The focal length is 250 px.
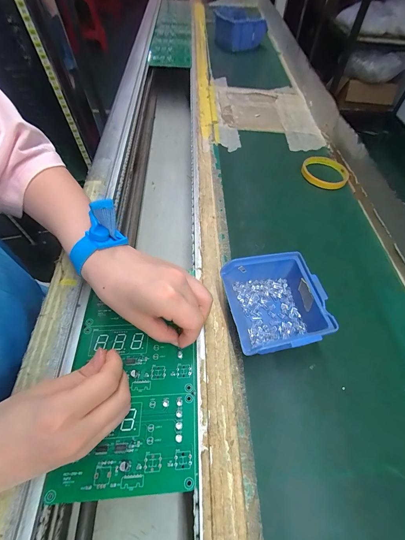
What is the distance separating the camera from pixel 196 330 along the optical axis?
22.2 centimetres

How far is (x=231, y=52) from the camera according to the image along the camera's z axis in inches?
35.66

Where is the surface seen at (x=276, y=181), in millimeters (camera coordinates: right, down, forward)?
(137, -158, 450)

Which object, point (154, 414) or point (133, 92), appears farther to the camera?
point (133, 92)

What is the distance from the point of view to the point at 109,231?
0.791 ft

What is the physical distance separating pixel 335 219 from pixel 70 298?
0.411 m

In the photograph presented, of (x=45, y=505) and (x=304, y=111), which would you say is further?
(x=304, y=111)

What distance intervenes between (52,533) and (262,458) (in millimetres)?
192

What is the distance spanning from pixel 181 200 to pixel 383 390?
0.502 m

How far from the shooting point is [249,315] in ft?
0.911

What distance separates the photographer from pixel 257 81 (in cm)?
72.2

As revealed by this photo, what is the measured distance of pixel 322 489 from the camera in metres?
0.185

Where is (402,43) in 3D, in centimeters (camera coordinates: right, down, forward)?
(139.7, -155.7, 173.0)

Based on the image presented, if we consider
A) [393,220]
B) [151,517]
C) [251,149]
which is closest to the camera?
[151,517]

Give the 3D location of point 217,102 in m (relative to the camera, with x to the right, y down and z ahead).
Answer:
(0.041, -0.402, 0.628)

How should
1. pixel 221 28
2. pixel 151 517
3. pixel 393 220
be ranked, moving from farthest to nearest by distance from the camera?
pixel 221 28, pixel 393 220, pixel 151 517

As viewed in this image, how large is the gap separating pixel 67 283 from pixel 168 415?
0.194 m

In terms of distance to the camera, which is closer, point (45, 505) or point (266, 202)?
point (45, 505)

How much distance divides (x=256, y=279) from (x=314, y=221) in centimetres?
19.1

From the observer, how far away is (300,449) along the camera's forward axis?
0.202 m

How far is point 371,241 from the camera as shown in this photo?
363 mm

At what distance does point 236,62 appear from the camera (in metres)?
0.848

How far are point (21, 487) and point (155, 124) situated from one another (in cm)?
85.6
